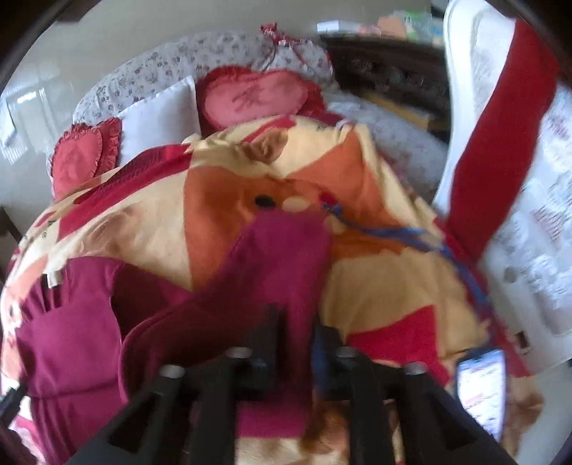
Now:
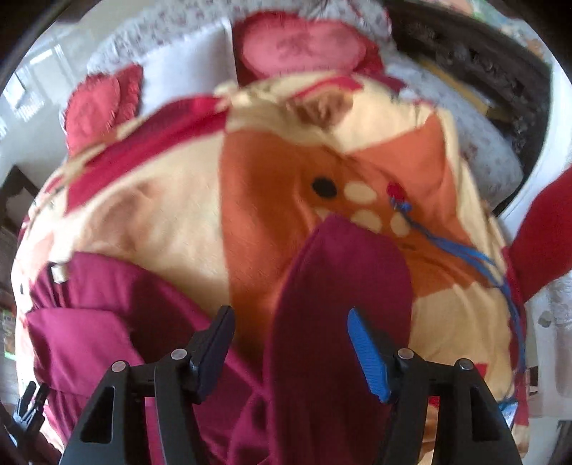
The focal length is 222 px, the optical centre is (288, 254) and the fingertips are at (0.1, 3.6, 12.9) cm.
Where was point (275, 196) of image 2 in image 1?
[224, 207]
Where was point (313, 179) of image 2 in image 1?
[255, 197]
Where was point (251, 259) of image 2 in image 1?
[206, 249]
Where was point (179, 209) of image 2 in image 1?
[153, 222]
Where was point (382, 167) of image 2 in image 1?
[314, 183]
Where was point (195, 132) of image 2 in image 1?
[166, 171]
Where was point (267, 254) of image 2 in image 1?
[219, 245]
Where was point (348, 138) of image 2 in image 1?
[285, 165]
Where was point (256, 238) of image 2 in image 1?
[210, 235]
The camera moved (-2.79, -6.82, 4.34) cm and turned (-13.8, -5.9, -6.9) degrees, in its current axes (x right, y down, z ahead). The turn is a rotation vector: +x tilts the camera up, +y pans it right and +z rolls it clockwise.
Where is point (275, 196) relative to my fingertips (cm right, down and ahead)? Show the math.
Match in image 1: (224, 207)
Lens distortion: small
Without the rotation = (224, 207) rotated by (13.8, 5.9, 6.9) degrees = (253, 142)
Shift in y = 142 − 196 = -54 px
Pixels from centre = 142 − 254 = -112 px
Depth = (focal length × move down − pixels from centre × move ahead) ÷ shift = (222 × (-6.82) − (-112) × 4.34) ÷ (-54) = (-1514.04 − (-486.08)) ÷ (-54) = -1027.96 ÷ (-54) = 19.0 cm
Right of the camera = (x − centre x) × depth ÷ focal length = (275 − 288) × 19.0 ÷ 222 = -1.1 cm
Down from the camera = (y − centre y) × depth ÷ focal length = (196 − 254) × 19.0 ÷ 222 = -5.0 cm
Offset = (right, down, depth) − fingertips = (-1.1, -5.0, 19.0) − (0.1, 3.6, 12.9) = (-1.2, -8.6, 6.1) cm
If I closed now, would that point be between the fingertips? no
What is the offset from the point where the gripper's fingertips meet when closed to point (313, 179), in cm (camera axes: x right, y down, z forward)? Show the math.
Match in image 1: (255, 197)
Lens distortion: small
Without the rotation = (255, 197) rotated by (13.8, 5.9, 6.9) degrees = (287, 133)
Shift in y = 133 − 179 = -46 px
Pixels from centre = 133 − 254 = -121 px
Depth = (focal length × move down − pixels from centre × move ahead) ÷ shift = (222 × (-6.82) − (-121) × 4.34) ÷ (-46) = (-1514.04 − (-525.14)) ÷ (-46) = -988.9 ÷ (-46) = 21.5 cm
Right of the camera ≈ 2.6 cm
Down from the camera ≈ -7.5 cm
Offset = (right, down, depth) − fingertips = (2.6, -7.5, 21.5) − (0.1, 3.6, 12.9) = (2.5, -11.1, 8.6) cm
If I closed now, would that point be between the fingertips? no
